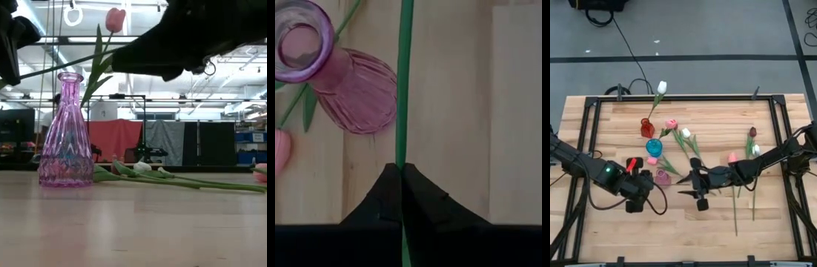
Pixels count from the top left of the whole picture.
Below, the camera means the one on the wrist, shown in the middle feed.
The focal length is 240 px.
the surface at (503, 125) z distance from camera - 231 millimetres.
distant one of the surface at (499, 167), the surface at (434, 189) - The surface at (499, 167).
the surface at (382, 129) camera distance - 235 millimetres.
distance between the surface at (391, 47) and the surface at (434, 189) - 190 millimetres.
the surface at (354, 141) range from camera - 236 millimetres.
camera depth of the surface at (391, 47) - 238 millimetres.
